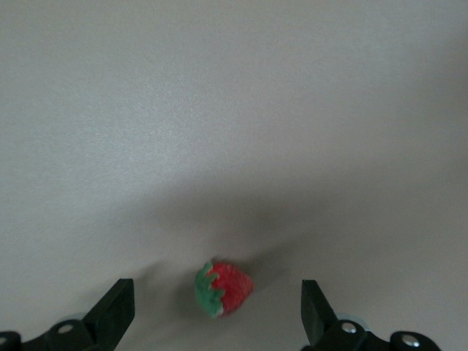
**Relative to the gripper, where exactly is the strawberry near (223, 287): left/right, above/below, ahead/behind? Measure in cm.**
right by 0.3 cm, down by 0.1 cm, forward by 0.1 cm

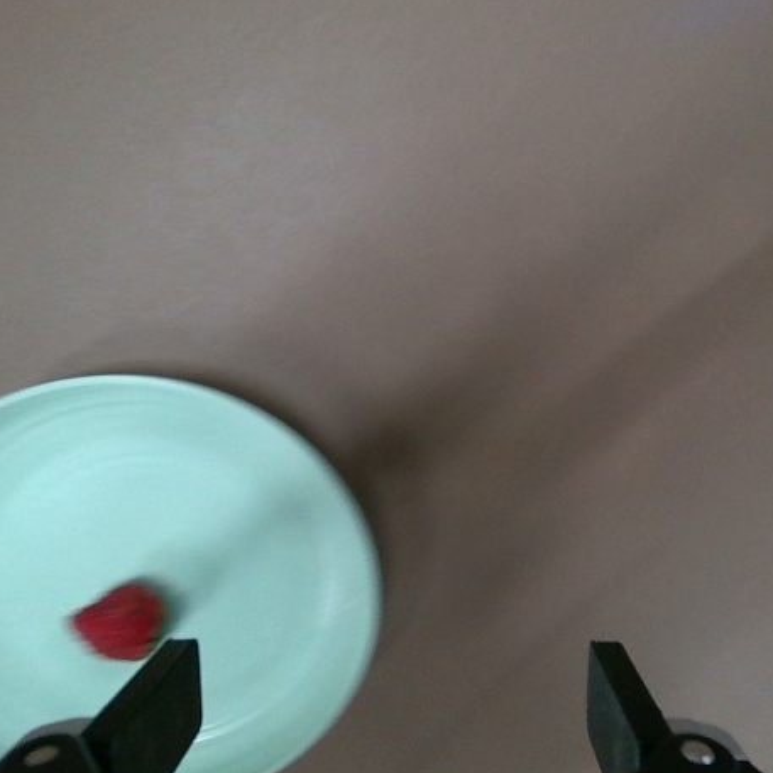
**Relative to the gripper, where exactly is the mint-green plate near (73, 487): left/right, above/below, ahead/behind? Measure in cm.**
left by 14.0 cm, up by 1.9 cm, forward by 10.6 cm

